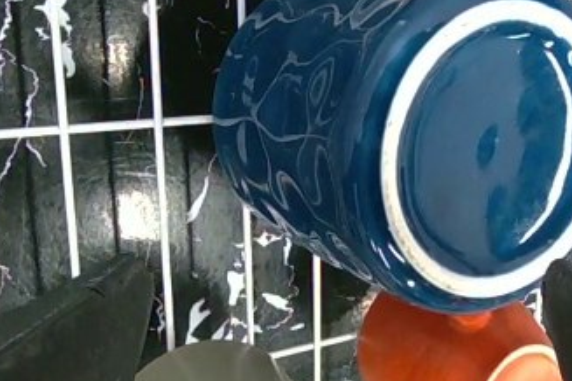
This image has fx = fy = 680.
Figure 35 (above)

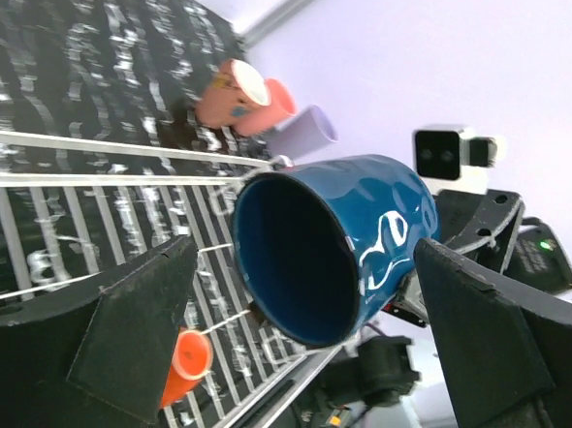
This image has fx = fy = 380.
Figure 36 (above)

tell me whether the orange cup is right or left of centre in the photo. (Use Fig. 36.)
left
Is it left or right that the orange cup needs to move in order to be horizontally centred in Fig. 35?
left
